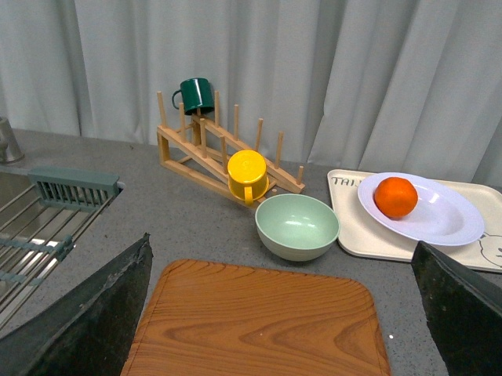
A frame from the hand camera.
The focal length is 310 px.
estimated width of the orange at (394, 196) (cm):
7.7
the tray at (363, 236) distance from viewpoint (cm):
56.0
